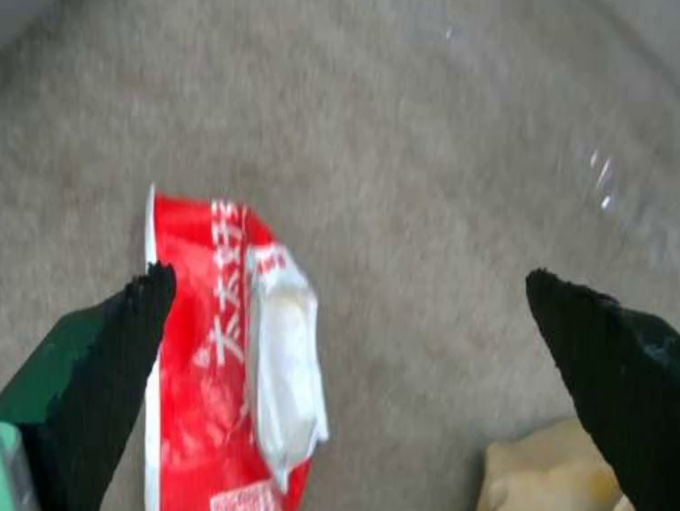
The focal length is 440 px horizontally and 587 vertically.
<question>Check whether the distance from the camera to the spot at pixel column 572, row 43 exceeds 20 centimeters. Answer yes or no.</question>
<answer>Yes</answer>
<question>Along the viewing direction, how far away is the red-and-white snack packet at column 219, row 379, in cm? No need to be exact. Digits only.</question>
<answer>25</answer>
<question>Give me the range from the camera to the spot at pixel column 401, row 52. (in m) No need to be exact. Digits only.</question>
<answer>0.39</answer>
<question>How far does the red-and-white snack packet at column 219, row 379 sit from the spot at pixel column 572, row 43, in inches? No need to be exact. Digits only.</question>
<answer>17</answer>
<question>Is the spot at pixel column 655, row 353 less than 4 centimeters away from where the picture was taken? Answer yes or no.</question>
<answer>No</answer>
